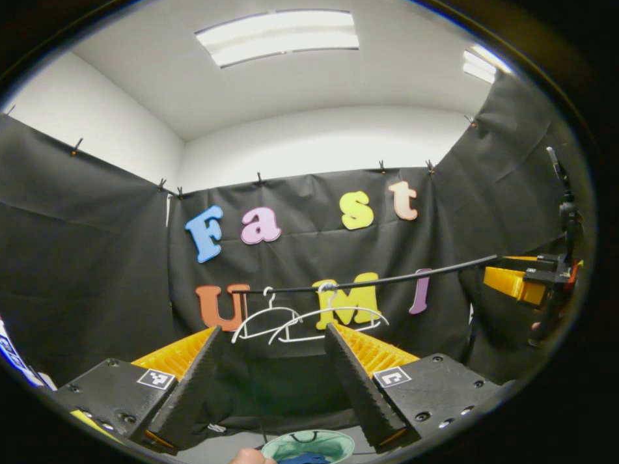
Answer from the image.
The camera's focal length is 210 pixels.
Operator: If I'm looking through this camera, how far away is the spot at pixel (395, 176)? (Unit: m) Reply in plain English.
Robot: The spot at pixel (395, 176) appears at a camera distance of 1.103 m.
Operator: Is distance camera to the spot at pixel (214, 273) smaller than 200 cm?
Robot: yes
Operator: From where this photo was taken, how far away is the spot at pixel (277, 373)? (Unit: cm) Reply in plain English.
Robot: The z-distance from the camera to the spot at pixel (277, 373) is 80.0 cm.
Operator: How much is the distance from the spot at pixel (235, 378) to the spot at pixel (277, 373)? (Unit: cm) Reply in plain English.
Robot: The spot at pixel (235, 378) and the spot at pixel (277, 373) sit about 25.5 cm from each other.
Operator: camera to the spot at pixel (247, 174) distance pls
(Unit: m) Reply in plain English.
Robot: The distance from the camera to the spot at pixel (247, 174) is 1.823 m.
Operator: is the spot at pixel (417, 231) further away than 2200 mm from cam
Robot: no
